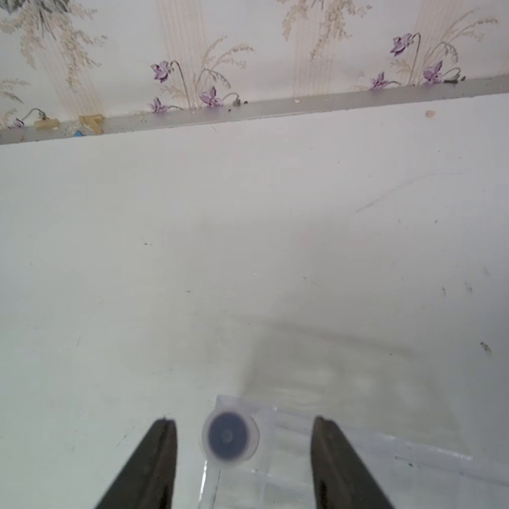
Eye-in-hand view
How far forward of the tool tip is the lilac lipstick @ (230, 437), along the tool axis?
Approx. 0.008 meters.
